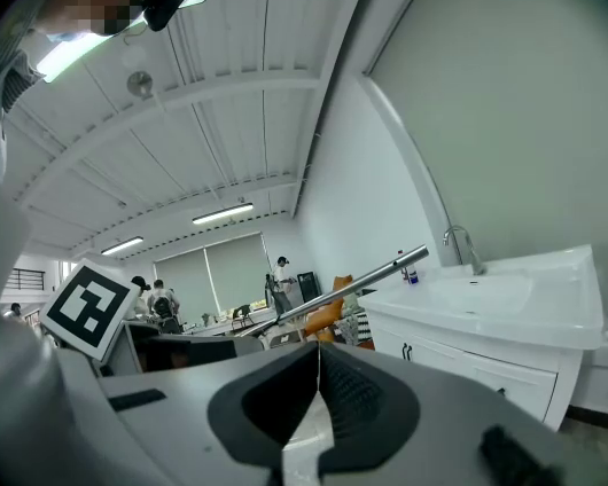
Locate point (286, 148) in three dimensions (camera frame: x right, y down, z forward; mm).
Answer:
(-288, -1463, 2537)

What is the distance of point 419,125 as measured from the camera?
0.942 m

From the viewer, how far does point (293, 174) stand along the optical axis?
3.257 m

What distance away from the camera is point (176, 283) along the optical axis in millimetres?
4267

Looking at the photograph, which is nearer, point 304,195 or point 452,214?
point 452,214

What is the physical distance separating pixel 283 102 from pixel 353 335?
249.2 centimetres

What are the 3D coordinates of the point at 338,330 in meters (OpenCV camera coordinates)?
(0.272, 0.696, 1.252)

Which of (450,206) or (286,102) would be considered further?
(286,102)

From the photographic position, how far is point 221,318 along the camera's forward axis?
4254mm

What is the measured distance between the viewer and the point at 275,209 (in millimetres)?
4720

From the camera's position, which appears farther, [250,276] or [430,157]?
[250,276]

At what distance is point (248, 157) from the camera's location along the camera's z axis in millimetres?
2509

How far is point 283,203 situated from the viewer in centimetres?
452.0

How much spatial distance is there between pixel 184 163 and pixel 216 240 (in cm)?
273.4

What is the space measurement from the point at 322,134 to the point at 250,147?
1.023 m

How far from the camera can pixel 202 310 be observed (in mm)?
4246

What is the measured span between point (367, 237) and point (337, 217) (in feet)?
2.286

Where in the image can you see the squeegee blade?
(351, 285)
